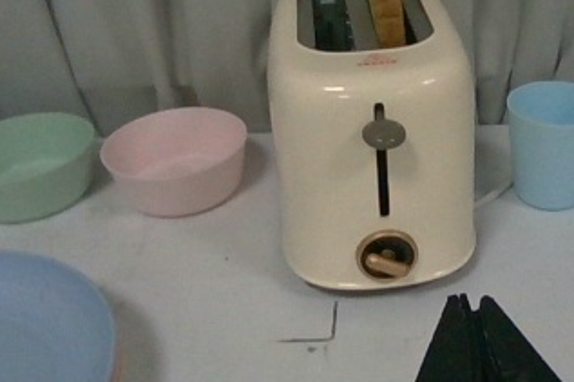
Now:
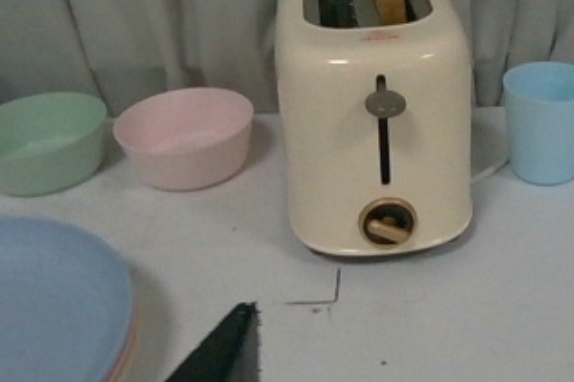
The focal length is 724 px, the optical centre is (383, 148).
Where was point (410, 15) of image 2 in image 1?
[409, 36]
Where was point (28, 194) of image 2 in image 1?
[11, 221]
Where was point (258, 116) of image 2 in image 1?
[251, 136]
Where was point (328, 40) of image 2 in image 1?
[324, 65]
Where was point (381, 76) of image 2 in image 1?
[379, 104]
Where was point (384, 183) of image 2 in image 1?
[383, 215]
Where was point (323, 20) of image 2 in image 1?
[318, 42]
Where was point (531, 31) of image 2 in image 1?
[535, 47]
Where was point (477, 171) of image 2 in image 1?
[479, 195]
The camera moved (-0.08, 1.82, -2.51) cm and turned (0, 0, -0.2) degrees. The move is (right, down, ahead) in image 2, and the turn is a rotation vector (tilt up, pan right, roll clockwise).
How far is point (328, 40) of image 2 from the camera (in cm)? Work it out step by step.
Match in image 1: (324, 65)
Lens distortion: small
Corrected for the turn = (324, 65) rotated by (0, 0, 0.2) degrees = (324, 65)
Parallax in y = 65 - 40 = 25 px
Pixels from centre = 65 - 148 = -83 px
Depth = (focal length * move down - pixels from centre * move ahead) / parallax = (724 * 1.82 - (-83) * (-2.51)) / 25 = (1317.68 - 208.33) / 25 = 1109.35 / 25 = 44.4 cm
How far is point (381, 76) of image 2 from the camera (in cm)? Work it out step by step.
Match in image 1: (379, 104)
Lens distortion: small
Corrected for the turn = (379, 104) rotated by (0, 0, 0.2) degrees = (379, 104)
Parallax in y = 104 - 76 = 28 px
Pixels from centre = 104 - 148 = -44 px
Depth = (focal length * move down - pixels from centre * move ahead) / parallax = (724 * 1.82 - (-44) * (-2.51)) / 28 = (1317.68 - 110.44) / 28 = 1207.24 / 28 = 43.1 cm
